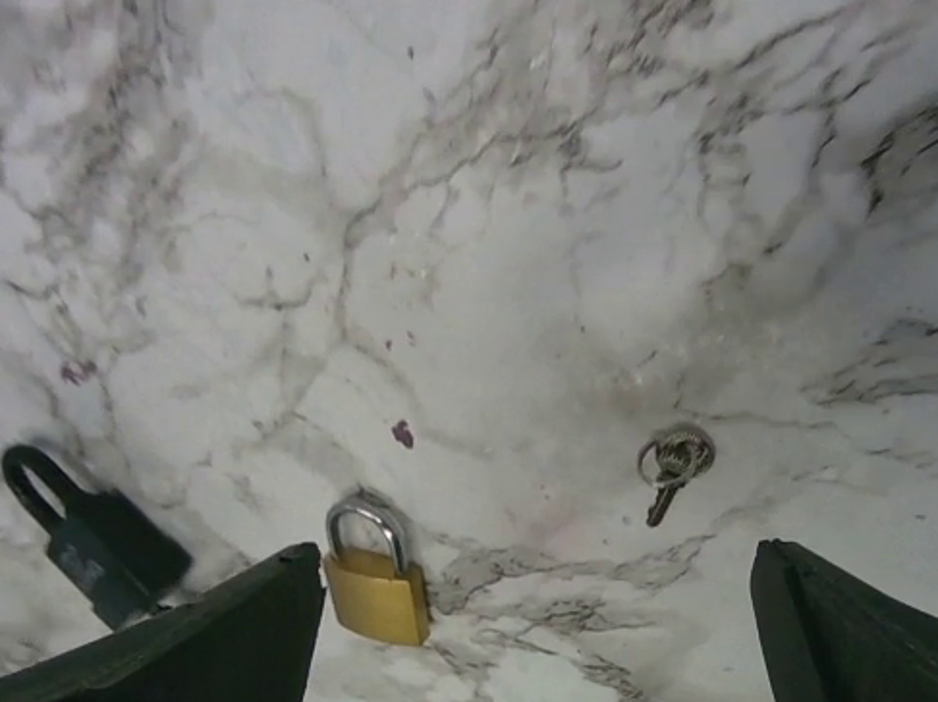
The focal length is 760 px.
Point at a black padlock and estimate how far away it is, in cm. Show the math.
Position in the image: (109, 548)
Opposite edges: (7, 449), (157, 599)
Span in the image = sqrt((157 - 7)**2 + (599 - 449)**2) = 212 px
Physical span ~ 9.0 cm
Depth = focal length * physical span / span in the image = 760 * 9.0 / 212 = 32.3 cm
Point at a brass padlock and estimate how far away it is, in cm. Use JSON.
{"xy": [379, 596], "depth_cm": 26.2}
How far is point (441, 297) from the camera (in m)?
0.200
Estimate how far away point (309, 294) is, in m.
0.218
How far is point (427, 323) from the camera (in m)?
0.207
